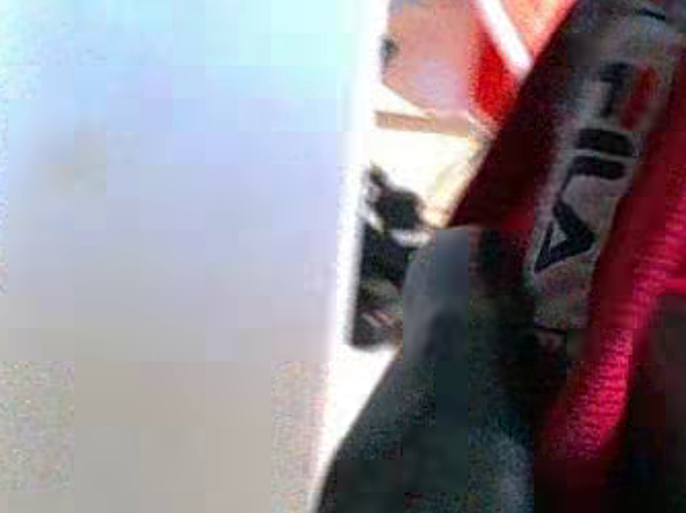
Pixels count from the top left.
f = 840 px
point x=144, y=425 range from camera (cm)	32.6
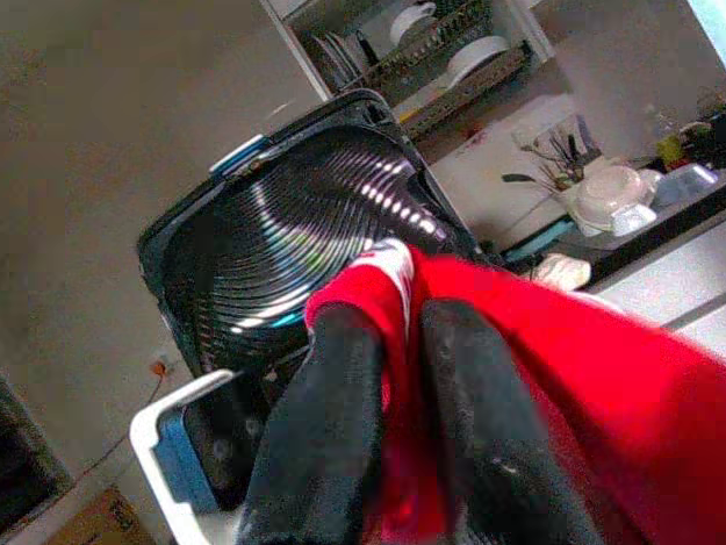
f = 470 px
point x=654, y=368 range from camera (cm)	8.1
